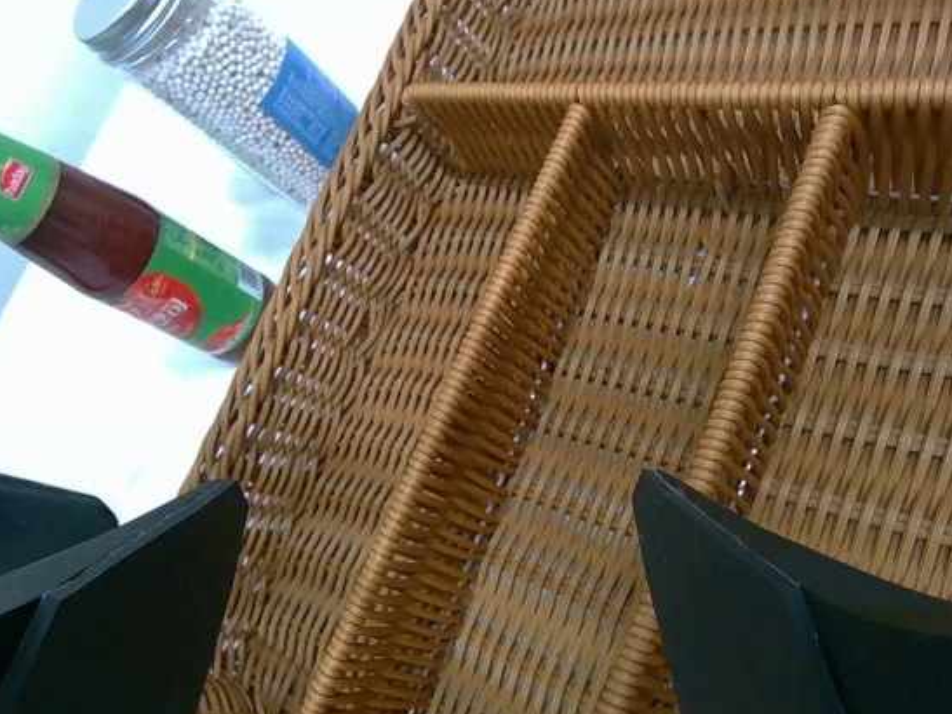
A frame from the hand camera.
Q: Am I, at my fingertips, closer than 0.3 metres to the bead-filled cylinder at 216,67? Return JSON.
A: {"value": true}
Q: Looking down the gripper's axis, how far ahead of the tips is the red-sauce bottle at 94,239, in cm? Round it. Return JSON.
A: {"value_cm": 16}
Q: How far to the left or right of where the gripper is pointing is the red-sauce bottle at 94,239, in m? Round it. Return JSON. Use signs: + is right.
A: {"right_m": -0.15}
